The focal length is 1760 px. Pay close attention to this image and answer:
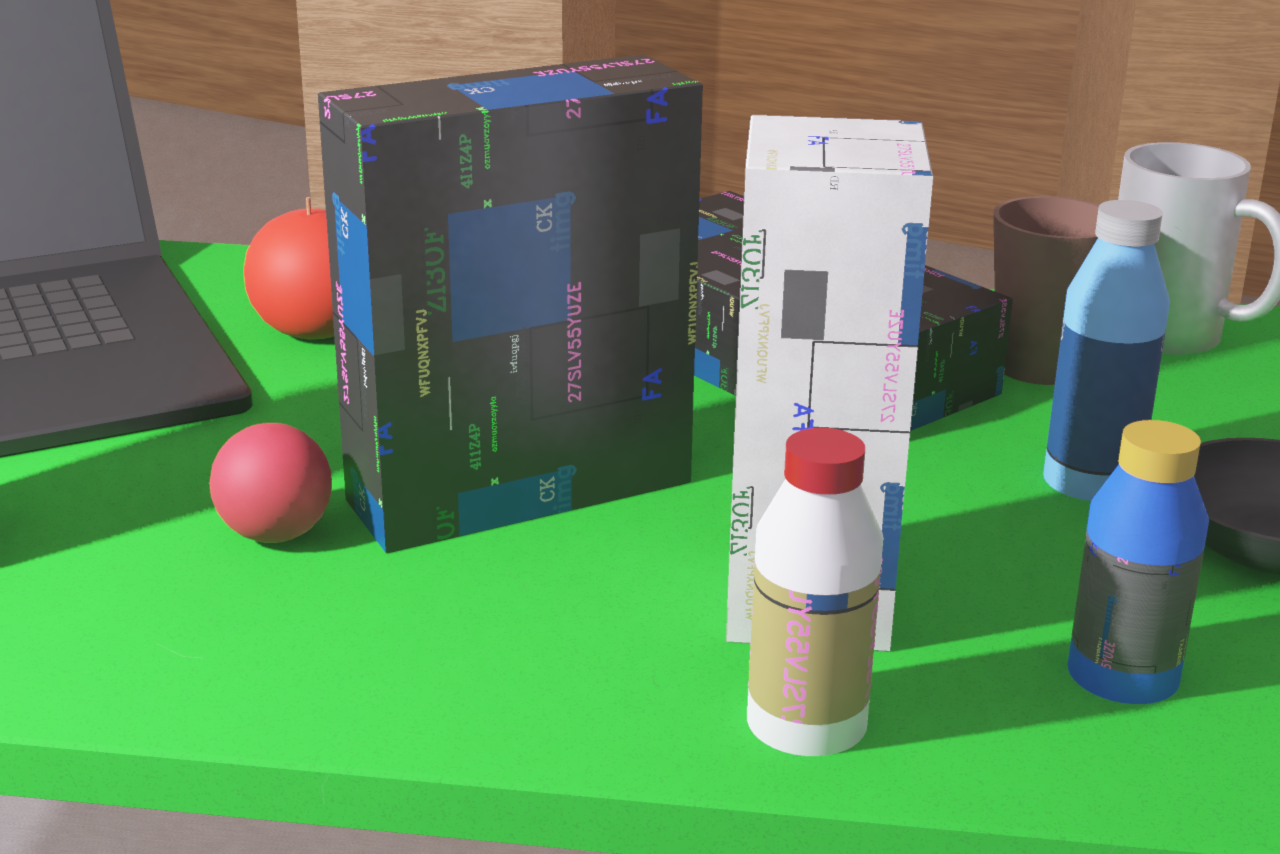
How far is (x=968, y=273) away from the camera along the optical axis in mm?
3493

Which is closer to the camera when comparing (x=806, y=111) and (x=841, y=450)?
(x=841, y=450)

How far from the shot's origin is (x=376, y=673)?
2.440ft

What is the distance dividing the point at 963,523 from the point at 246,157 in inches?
136.77

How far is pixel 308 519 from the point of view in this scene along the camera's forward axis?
82.3 centimetres

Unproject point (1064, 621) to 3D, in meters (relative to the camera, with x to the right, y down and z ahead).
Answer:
(0.190, 0.087, 0.788)

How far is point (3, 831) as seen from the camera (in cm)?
193.4

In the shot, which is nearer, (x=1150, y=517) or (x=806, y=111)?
(x=1150, y=517)

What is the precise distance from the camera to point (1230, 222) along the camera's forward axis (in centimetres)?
102.7

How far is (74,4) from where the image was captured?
1.14 metres

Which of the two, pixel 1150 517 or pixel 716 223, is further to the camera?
pixel 716 223

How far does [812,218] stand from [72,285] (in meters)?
0.59

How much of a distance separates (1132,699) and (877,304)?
0.20 meters

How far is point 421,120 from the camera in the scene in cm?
75.2

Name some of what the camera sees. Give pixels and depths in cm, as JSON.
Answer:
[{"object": "ball", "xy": [271, 482], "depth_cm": 80.7}, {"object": "mug", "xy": [1199, 235], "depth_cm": 102.3}]

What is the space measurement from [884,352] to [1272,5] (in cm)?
171.0

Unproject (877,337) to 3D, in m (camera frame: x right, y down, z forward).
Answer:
(0.094, -0.036, 0.699)

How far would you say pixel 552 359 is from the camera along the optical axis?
83.1 centimetres
